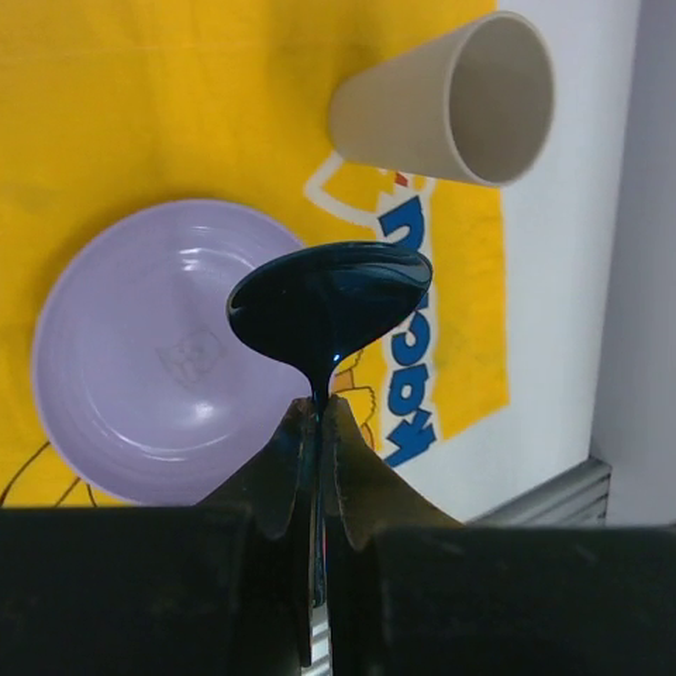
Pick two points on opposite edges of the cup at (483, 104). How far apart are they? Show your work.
Actual size ≈ 12.7 cm
Edges: (359, 162), (552, 73)
Apparent size = √((552 − 359)² + (162 − 73)²) = 213 px
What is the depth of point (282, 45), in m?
0.348
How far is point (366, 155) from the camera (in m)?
0.362
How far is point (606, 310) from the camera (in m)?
0.672
